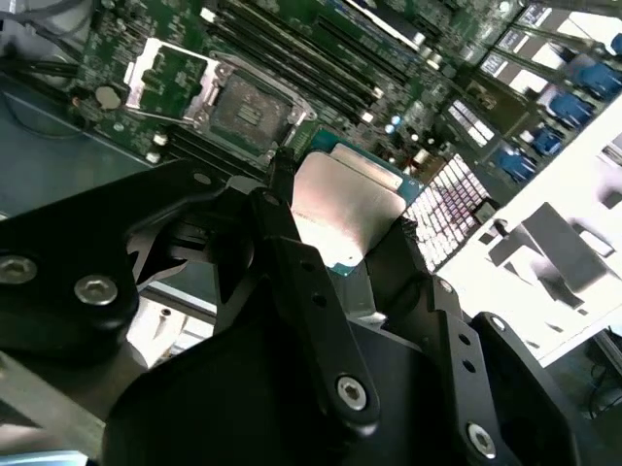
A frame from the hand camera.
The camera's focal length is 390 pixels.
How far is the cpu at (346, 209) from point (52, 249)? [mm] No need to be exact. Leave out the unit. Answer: 97
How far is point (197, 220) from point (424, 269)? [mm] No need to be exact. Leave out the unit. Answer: 74
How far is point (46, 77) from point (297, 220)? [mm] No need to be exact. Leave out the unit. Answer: 338
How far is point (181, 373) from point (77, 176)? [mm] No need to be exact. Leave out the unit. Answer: 297
